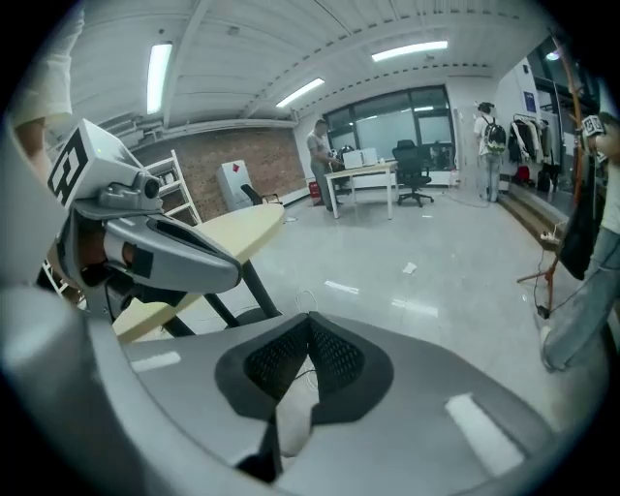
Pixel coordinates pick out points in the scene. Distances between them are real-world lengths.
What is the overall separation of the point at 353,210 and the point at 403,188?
6.074ft

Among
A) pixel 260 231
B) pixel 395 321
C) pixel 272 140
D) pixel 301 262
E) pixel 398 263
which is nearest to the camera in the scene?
pixel 260 231

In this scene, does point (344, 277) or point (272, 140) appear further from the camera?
point (272, 140)

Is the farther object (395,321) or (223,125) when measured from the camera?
(223,125)

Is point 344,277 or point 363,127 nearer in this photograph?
point 344,277

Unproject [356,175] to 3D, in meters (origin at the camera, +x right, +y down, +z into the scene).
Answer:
(1.285, -1.988, 3.912)

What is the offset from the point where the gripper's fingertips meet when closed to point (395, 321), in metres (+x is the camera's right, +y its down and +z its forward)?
(0.497, 0.390, 0.626)

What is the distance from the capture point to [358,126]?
3.317m

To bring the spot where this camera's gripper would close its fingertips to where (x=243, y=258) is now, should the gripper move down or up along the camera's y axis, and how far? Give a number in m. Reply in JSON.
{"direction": "up", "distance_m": 0.027}

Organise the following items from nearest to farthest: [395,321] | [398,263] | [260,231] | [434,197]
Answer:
[260,231] → [395,321] → [398,263] → [434,197]

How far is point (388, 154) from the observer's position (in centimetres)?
329.1

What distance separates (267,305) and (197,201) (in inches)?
120.17

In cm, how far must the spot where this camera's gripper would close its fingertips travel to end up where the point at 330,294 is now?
101.0

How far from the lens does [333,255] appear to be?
150.0cm

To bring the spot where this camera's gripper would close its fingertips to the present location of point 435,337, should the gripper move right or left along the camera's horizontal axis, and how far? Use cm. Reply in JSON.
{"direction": "right", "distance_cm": 66.2}

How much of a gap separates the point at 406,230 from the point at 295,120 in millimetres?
4604

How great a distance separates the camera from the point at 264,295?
0.736m

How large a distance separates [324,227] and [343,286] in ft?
4.171

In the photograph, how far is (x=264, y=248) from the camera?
2.088m

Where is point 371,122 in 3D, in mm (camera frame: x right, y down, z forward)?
(1602, -3260, 3088)

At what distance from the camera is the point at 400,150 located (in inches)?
83.17

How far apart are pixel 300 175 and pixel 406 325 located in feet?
16.679

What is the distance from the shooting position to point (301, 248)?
180.7 centimetres

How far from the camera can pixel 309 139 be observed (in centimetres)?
211.0

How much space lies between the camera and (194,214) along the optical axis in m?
2.486

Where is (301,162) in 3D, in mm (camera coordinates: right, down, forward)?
(-331, -2885, 4738)

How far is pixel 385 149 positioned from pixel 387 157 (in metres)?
0.215
